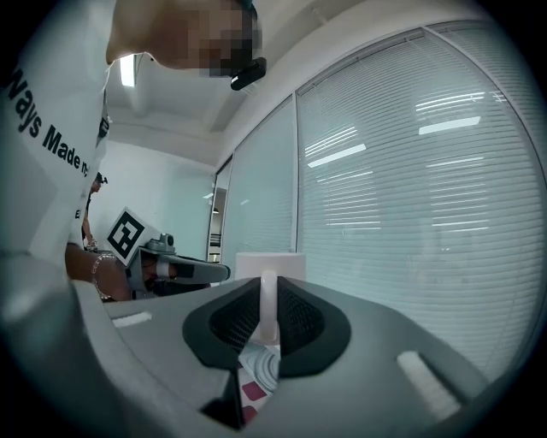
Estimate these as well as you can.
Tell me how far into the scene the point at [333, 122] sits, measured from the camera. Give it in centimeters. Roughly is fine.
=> 60
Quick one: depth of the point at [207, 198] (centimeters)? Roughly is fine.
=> 245
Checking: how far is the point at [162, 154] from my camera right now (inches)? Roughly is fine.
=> 76
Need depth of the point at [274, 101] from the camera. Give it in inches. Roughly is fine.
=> 45
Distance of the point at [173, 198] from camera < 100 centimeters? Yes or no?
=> No
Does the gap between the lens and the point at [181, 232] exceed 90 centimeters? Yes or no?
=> Yes
